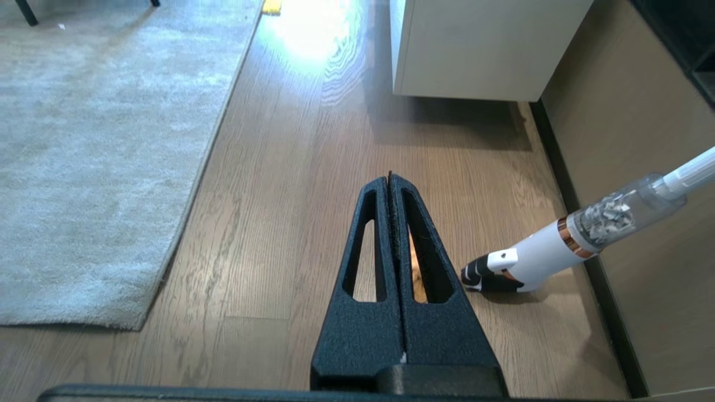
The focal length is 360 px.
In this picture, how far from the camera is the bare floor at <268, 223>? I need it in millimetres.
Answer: 817 mm.
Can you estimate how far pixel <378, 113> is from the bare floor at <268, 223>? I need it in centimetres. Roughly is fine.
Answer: Approximately 46 cm.
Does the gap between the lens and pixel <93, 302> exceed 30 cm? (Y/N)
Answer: Y
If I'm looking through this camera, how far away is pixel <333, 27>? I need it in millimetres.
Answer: It's 1277 mm away.
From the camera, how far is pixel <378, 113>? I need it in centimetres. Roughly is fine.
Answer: Looks like 104 cm.
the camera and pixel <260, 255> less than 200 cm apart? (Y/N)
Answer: Y
